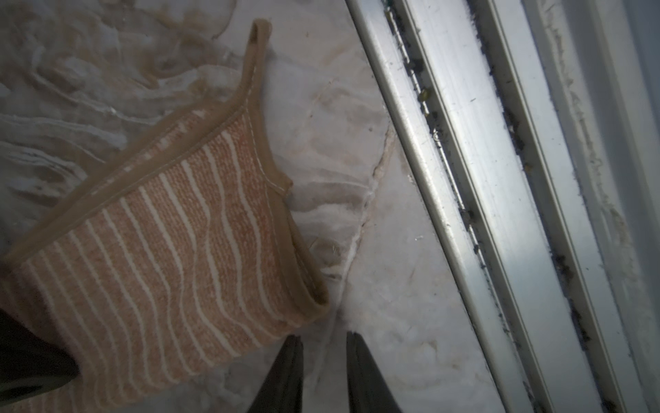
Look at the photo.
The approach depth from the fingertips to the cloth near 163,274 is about 4 cm.
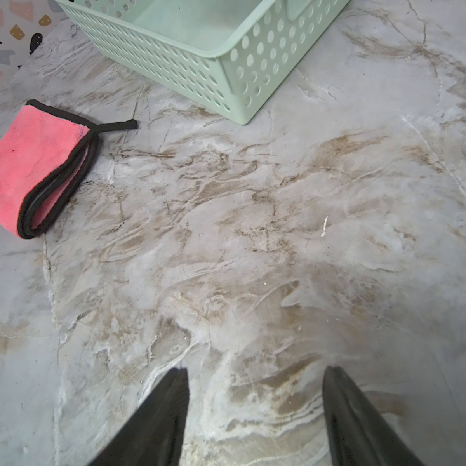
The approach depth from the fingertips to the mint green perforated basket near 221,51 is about 17 cm.
